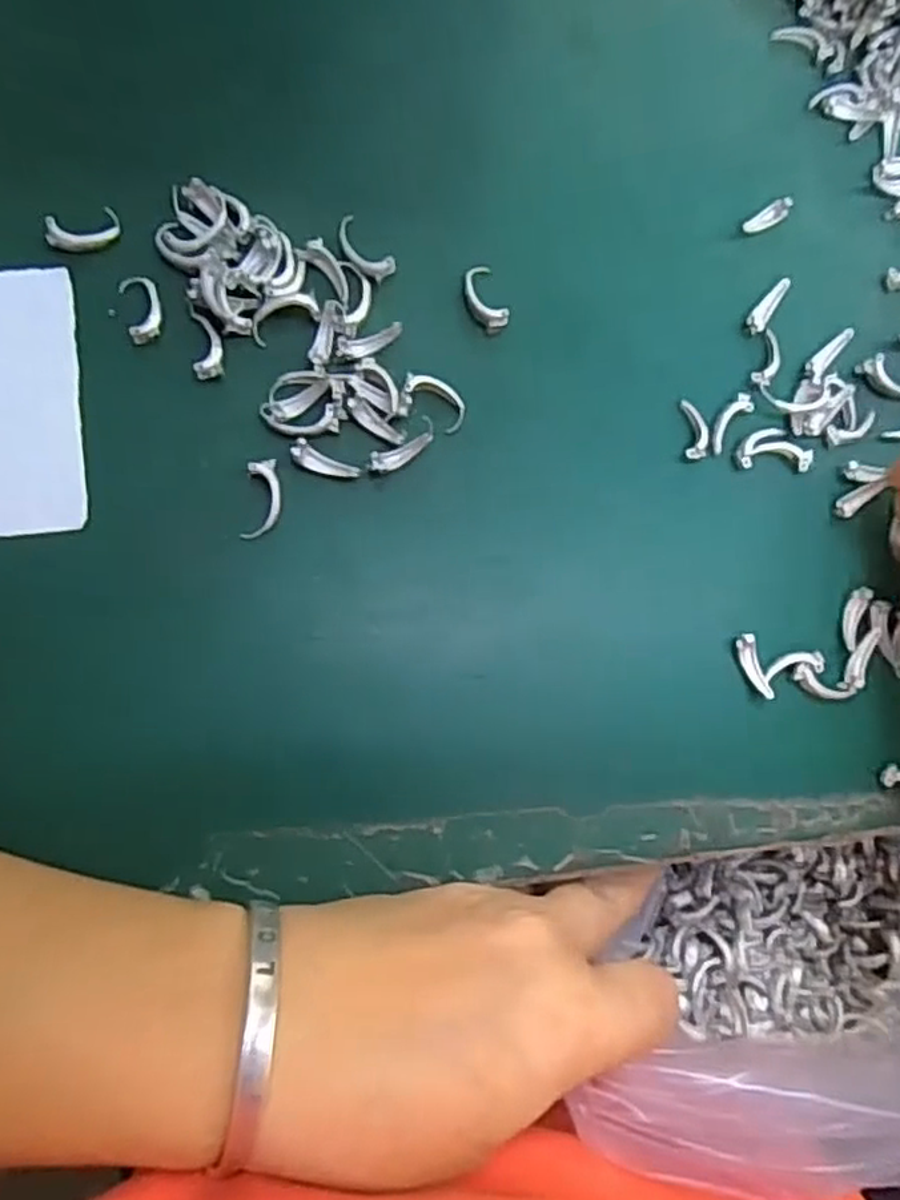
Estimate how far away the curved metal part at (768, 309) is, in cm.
26.6
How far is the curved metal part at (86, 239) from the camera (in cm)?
23.9
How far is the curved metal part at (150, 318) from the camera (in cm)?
23.8
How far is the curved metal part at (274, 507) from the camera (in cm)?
23.8
